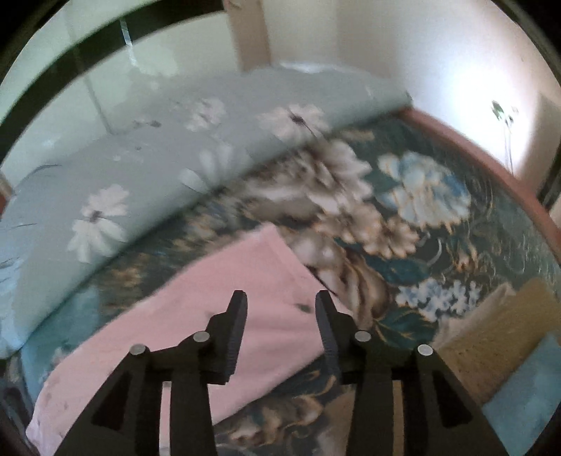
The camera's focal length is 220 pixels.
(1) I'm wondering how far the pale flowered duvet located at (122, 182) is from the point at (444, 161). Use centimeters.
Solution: Roughly 71 centimeters.
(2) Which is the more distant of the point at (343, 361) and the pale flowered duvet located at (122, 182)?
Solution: The pale flowered duvet located at (122, 182).
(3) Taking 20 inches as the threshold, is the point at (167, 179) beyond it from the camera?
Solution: No.
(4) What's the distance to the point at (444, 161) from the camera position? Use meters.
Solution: Roughly 0.34 meters.
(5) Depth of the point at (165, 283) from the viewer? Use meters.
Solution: Roughly 0.28 meters.
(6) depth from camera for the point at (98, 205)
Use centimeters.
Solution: Roughly 36 centimeters.
